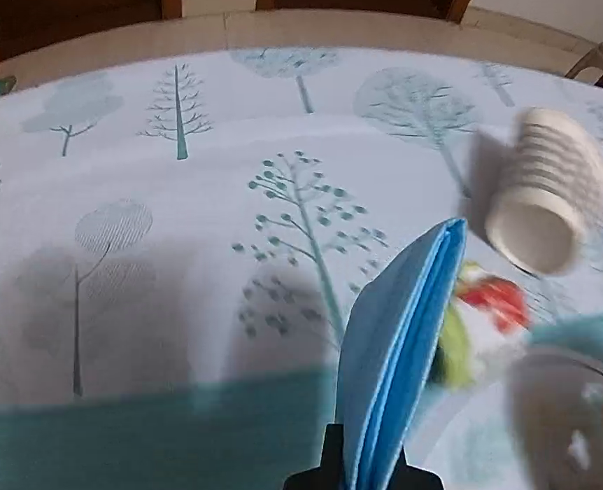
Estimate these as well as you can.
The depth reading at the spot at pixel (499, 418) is 18.0 centimetres.
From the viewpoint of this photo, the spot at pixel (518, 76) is 33.9 centimetres away.
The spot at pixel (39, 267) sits 19.9 centimetres from the camera.
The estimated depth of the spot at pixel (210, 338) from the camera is 18.9 centimetres.
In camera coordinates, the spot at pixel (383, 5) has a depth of 169.1 centimetres.
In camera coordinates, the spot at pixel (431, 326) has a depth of 8.7 centimetres.
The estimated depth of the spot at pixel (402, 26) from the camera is 161.8 centimetres.
